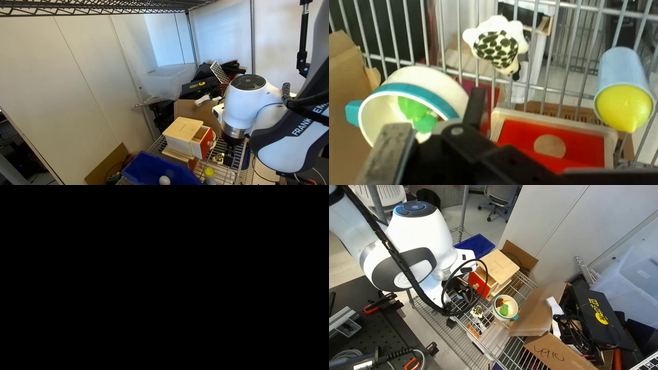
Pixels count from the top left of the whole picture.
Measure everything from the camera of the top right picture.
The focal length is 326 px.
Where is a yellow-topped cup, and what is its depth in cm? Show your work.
Position in the image: (625, 81)
Edges: (596, 85), (652, 94)
Span in the image = sqrt((652 - 596)**2 + (94 - 85)**2) = 57 px
Real span ~ 4.3 cm
Depth = focal length * real span / span in the image = 326 * 4.3 / 57 = 24.6 cm
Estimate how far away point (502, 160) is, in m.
0.091
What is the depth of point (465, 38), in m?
0.310
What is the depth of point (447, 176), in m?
0.115
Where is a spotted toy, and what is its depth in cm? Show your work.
Position in the image: (496, 45)
Edges: (470, 28), (523, 53)
Span in the image = sqrt((523 - 470)**2 + (53 - 28)**2) = 59 px
Real span ~ 5.5 cm
Depth = focal length * real span / span in the image = 326 * 5.5 / 59 = 30.4 cm
